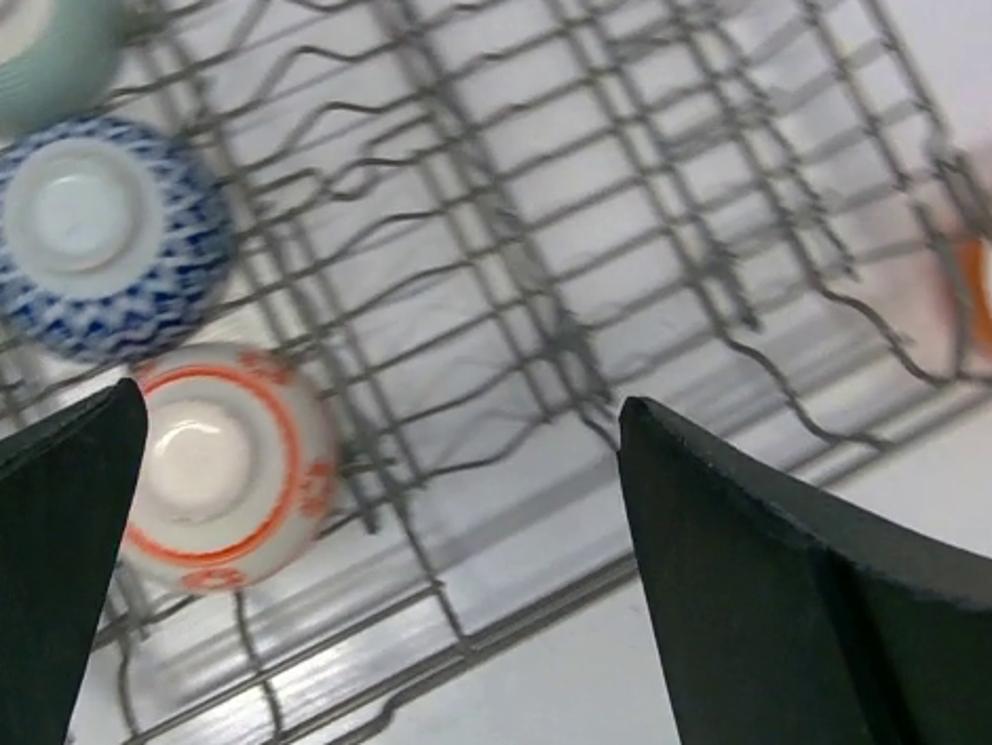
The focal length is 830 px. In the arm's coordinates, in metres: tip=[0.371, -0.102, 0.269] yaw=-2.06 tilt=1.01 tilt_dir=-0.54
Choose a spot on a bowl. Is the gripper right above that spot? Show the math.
Bowl: pixel (100, 218)
Where the gripper would land: (356, 417)
Error right in the picture ≈ -0.107 m
Error up in the picture ≈ 0.078 m
Picture right, in the arm's axes = (cos(yaw), sin(yaw)) = (cos(-2.06), sin(-2.06)) = (-0.470, -0.883)
Picture up, in the arm's axes = (-sin(yaw), cos(yaw)) = (0.883, -0.470)
Move = error right · picture right + error up · picture up = -0.107 · (-0.470, -0.883) + 0.078 · (0.883, -0.470) = (0.119, 0.058) m
Goal = tip + move = (0.371, -0.102) + (0.119, 0.058) = (0.490, -0.044) m
Distance to move = √(0.119² + 0.058²) = 0.132 m
Lined up (within 0.02 m)? 0.132 ≥ 0.02, so no
